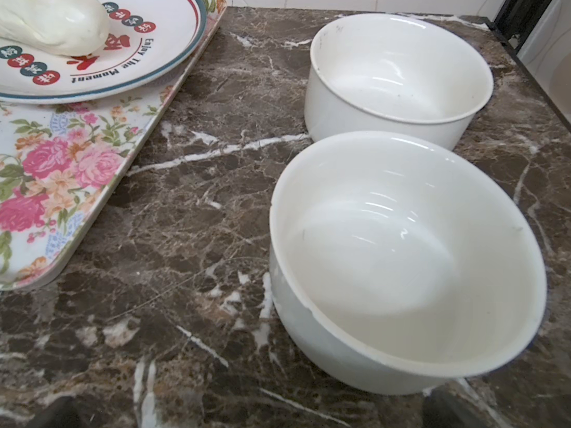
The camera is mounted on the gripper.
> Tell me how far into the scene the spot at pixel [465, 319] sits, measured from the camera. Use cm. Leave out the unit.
16.7
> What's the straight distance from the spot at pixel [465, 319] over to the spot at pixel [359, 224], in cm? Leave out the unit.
6.4
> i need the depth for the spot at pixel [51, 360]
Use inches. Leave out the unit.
5.8
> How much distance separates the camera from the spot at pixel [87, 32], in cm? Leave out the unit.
23.0
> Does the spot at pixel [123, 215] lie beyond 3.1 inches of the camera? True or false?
true
